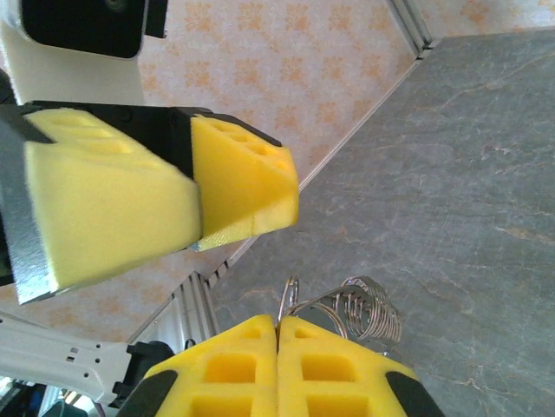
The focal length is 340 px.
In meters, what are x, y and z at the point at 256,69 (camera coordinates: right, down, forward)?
(-0.049, -0.268, 0.666)

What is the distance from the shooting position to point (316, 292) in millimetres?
502

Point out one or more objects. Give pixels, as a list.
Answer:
- wire coils [364,304]

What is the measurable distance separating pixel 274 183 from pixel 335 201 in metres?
0.497

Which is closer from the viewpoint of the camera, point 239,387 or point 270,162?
point 239,387

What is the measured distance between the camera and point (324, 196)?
24.65 inches

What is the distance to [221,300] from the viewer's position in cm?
64.8

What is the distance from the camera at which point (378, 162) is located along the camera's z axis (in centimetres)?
58.3

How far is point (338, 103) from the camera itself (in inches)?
29.83

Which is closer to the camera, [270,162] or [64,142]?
[64,142]

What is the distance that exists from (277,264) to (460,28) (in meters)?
0.571

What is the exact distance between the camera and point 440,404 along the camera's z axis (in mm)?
316

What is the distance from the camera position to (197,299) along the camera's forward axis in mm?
705

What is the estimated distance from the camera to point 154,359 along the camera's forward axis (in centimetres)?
44.7

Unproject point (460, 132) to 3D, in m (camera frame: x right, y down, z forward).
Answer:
(0.267, -0.108, 0.500)

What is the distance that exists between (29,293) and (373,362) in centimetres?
8.7

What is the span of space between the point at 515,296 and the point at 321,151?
1.727 feet

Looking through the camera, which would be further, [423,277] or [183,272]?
[183,272]
